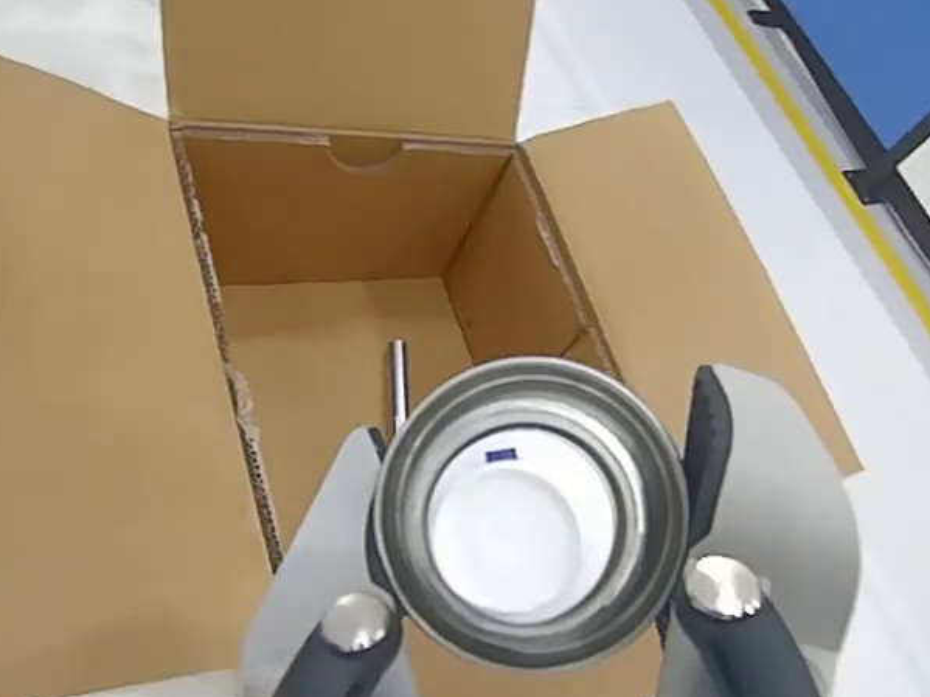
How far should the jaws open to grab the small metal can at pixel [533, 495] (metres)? About 0.041 metres.
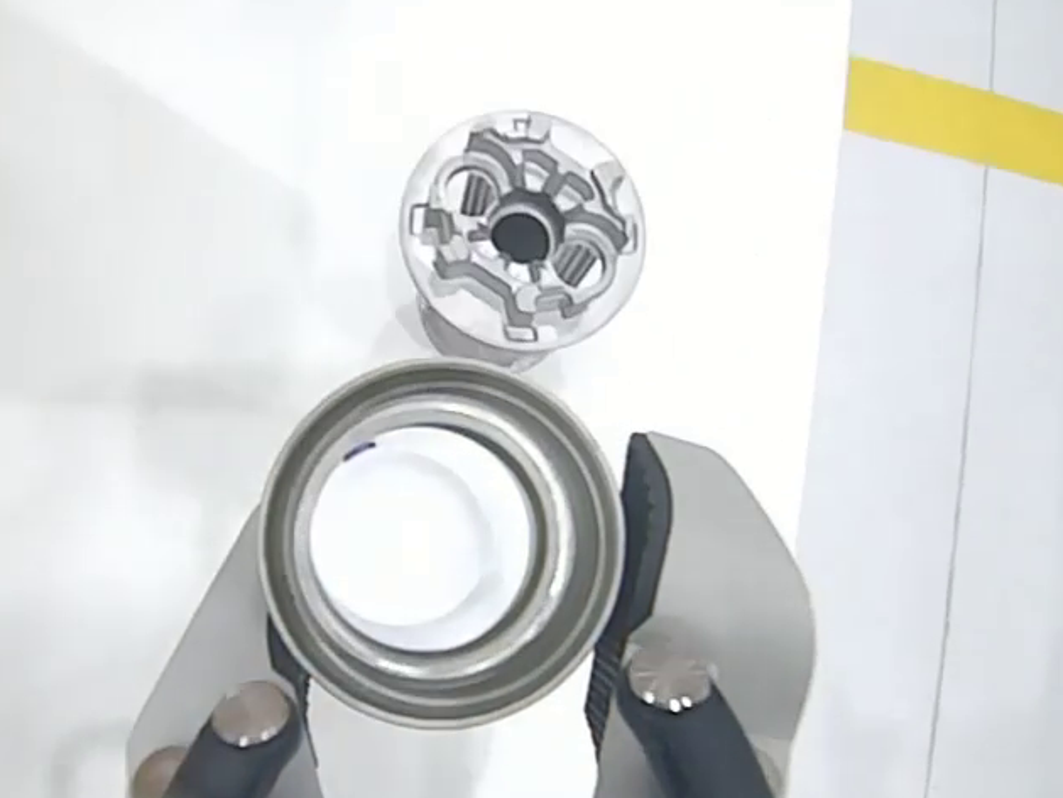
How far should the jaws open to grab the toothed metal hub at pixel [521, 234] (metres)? About 0.057 metres.
